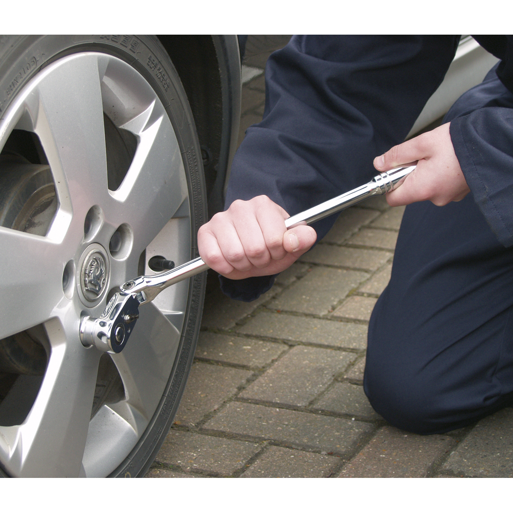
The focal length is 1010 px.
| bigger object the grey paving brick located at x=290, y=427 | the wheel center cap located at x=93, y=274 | The grey paving brick |
